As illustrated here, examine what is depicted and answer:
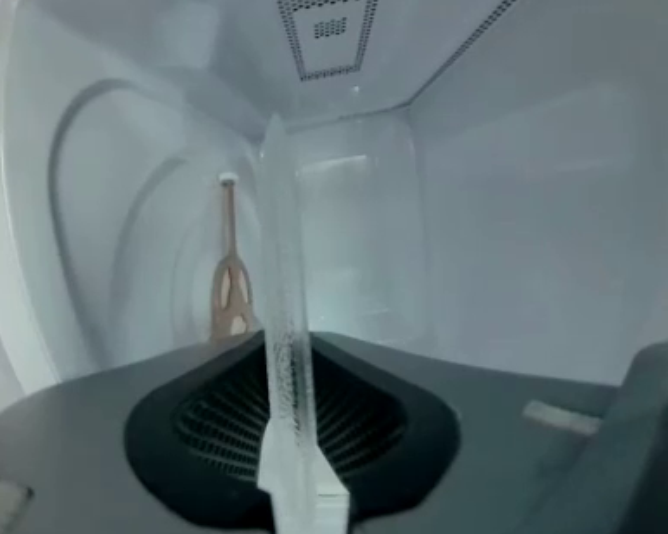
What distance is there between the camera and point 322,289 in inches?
12.32

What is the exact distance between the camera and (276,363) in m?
0.102

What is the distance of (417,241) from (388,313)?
3.59 inches

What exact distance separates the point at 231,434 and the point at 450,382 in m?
0.073

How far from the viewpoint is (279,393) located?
0.103m

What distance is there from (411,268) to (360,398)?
23.7cm

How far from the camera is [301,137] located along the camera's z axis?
0.261 m

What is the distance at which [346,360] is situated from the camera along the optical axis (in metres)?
0.091

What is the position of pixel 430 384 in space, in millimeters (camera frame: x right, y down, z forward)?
(29, 35, 78)

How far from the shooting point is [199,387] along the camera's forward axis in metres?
0.069

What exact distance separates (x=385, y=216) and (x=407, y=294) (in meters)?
0.095

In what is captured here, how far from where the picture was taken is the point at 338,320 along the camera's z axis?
322 millimetres

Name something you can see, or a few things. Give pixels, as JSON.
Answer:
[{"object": "turntable plate", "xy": [279, 270]}, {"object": "perforated vent", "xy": [329, 21]}]

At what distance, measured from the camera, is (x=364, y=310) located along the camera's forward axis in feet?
1.041

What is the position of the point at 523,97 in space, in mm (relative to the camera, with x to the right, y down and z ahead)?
(102, -80, 104)
